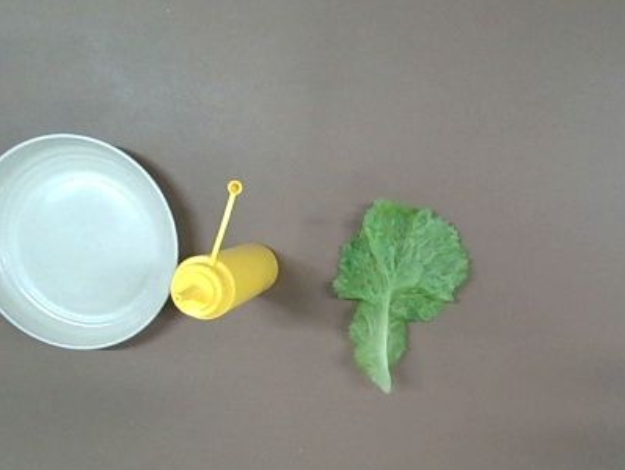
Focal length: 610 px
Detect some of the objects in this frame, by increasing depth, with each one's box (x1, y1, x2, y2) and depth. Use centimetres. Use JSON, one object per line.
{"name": "yellow squeeze bottle", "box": [171, 181, 278, 319], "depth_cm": 43.2}
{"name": "green lettuce leaf", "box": [333, 200, 470, 393], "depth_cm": 55.9}

